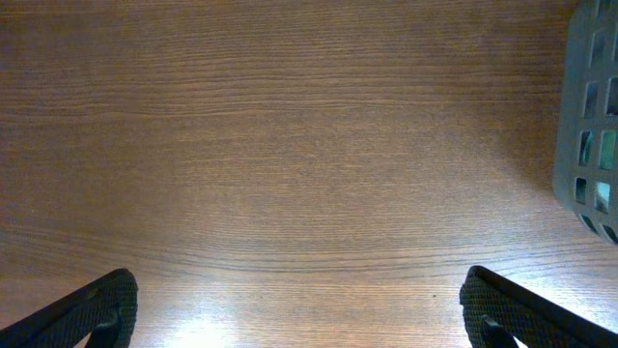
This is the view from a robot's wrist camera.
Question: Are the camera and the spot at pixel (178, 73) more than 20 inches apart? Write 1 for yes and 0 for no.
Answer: 0

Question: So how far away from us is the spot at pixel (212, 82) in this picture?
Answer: 12.1 inches.

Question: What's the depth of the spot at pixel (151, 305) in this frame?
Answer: 3.4 inches.

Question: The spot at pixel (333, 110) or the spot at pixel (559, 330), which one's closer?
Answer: The spot at pixel (559, 330).

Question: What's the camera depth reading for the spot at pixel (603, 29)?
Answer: 9.1 inches.

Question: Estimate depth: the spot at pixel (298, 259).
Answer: 12.6 inches.

